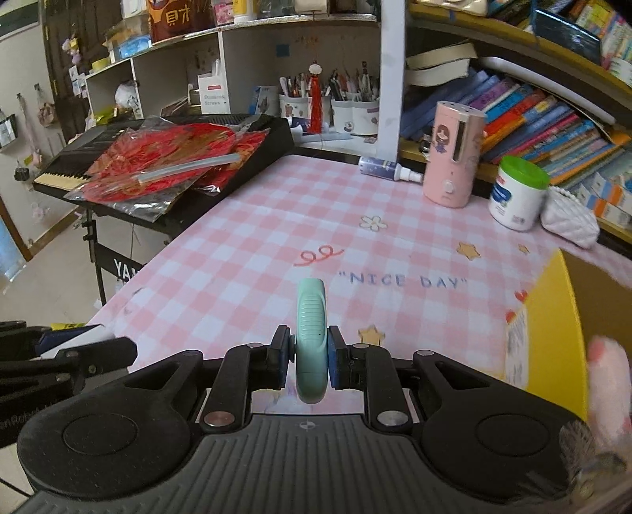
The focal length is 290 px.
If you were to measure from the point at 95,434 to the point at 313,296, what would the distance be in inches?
4.54

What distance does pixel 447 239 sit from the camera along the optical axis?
1.261 feet

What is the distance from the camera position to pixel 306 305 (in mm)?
141

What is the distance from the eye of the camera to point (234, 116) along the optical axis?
62.9cm

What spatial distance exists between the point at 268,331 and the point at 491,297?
0.261 m

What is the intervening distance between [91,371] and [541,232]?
0.611m

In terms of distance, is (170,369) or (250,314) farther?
(250,314)

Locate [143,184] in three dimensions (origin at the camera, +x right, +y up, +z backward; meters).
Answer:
(-0.264, 0.129, -0.419)

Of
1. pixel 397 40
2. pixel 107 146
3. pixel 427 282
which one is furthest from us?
pixel 107 146

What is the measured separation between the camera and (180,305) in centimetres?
31.0

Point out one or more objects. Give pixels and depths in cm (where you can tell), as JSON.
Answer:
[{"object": "yellow cardboard box", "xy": [565, 328]}, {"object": "green lid", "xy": [525, 172], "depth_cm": 34.8}, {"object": "white quilted pouch", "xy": [569, 222]}, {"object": "small spray bottle", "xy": [385, 168], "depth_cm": 50.0}]

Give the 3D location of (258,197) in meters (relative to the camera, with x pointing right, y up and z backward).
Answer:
(-0.078, 0.109, -0.477)

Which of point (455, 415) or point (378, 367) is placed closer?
point (455, 415)

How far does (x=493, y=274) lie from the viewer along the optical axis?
1.083 ft

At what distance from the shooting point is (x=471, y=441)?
0.045 metres

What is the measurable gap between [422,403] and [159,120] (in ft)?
2.557

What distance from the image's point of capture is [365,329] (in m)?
0.283

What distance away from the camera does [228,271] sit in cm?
34.9
